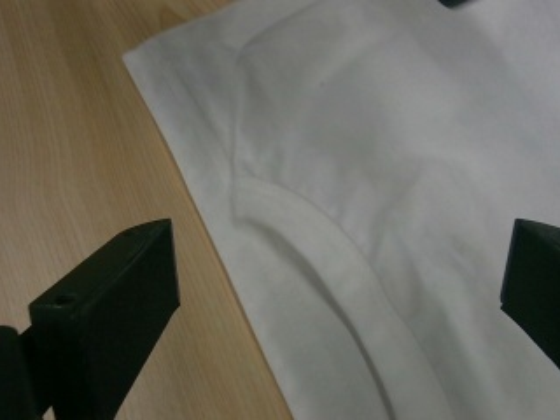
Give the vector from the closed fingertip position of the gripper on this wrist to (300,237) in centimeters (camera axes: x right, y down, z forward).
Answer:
(-0.9, 0.4, 3.6)

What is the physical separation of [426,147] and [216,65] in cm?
10.6

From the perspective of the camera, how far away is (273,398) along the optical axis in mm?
127

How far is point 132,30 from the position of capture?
19.9 centimetres

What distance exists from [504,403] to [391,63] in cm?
14.7

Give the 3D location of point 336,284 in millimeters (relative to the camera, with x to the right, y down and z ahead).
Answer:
(21, 27, 139)

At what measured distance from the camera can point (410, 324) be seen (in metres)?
0.131

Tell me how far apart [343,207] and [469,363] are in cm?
7.1

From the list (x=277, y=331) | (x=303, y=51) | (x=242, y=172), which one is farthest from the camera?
(x=303, y=51)

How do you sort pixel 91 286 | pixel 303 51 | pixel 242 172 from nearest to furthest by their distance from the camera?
1. pixel 91 286
2. pixel 242 172
3. pixel 303 51

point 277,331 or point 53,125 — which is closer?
point 277,331

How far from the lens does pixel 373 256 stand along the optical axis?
142mm

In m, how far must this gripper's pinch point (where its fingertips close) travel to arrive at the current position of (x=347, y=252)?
0.035

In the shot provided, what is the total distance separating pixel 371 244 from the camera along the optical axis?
0.472 feet

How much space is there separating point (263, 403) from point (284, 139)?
103 mm

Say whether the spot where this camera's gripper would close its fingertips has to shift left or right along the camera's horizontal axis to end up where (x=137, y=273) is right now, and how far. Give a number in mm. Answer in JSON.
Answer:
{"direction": "left", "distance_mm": 45}

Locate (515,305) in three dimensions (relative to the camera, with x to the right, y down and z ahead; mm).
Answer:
(55, 22, 85)

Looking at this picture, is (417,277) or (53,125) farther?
(53,125)

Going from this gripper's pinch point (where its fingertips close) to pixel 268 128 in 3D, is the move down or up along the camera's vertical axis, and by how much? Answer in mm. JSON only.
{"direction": "up", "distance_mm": 42}

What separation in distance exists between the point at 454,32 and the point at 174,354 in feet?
0.627

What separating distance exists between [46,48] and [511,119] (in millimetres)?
226

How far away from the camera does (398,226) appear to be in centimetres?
14.6

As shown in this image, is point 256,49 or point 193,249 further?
point 256,49

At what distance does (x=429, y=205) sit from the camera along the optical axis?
148 millimetres

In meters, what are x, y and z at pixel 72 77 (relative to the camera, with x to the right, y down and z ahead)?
(-0.099, -0.064, 0.189)

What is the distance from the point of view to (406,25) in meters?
0.186

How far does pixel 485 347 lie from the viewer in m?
0.126
